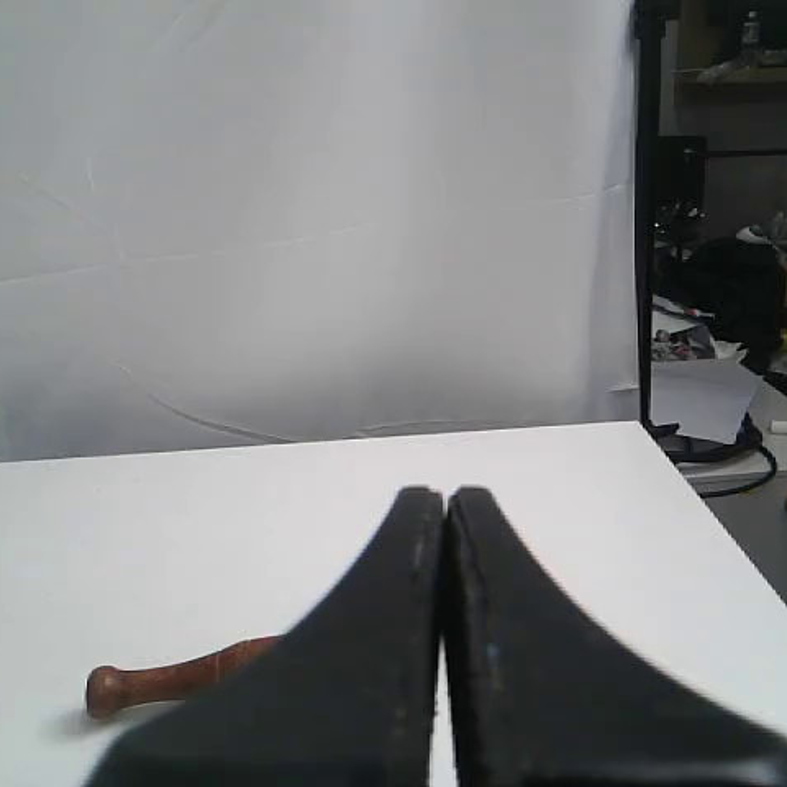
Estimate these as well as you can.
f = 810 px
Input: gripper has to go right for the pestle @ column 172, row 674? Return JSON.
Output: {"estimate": false}
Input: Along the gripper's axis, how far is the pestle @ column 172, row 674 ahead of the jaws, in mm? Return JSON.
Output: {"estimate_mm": 233}
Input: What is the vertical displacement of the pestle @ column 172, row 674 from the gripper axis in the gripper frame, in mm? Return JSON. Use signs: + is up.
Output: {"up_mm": -220}
